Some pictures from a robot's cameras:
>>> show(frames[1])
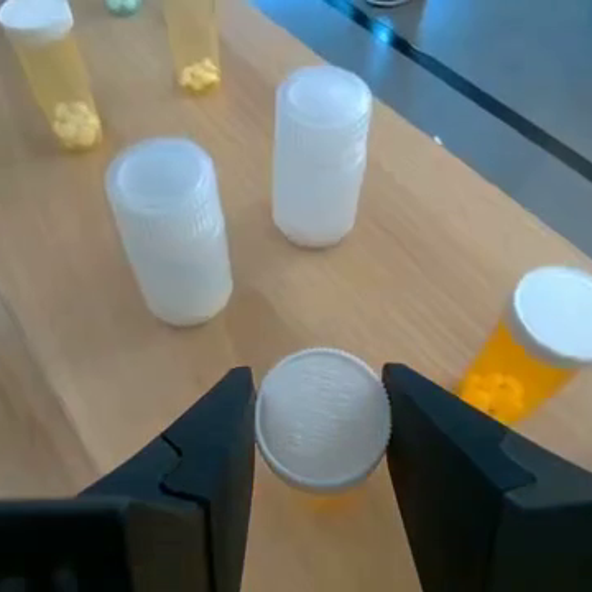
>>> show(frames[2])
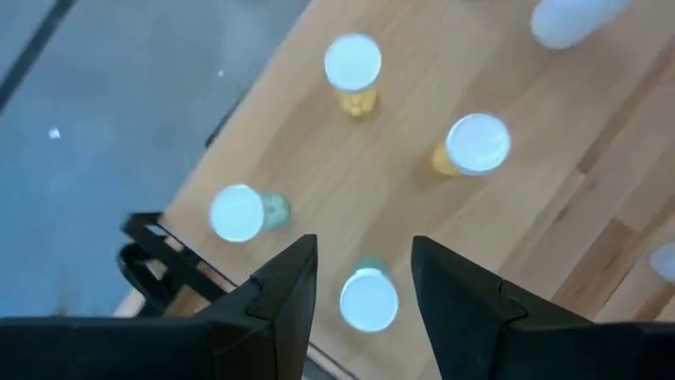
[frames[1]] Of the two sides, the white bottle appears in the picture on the left.
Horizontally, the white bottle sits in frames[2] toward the right.
